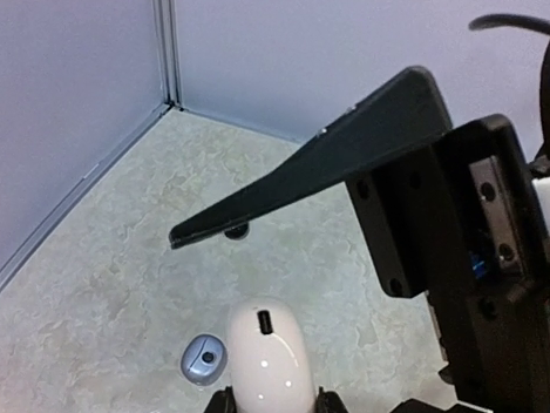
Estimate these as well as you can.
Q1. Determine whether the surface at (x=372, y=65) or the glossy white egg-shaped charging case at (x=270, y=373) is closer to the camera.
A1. The glossy white egg-shaped charging case at (x=270, y=373).

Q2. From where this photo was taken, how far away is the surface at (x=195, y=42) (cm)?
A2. 77.2 centimetres.

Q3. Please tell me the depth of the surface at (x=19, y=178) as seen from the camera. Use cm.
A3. 53.0 centimetres.

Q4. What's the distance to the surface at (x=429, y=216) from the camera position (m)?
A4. 0.129 metres.

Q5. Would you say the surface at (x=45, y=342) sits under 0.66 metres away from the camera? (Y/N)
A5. Y.

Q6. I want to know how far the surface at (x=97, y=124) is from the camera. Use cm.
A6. 67.6 centimetres.

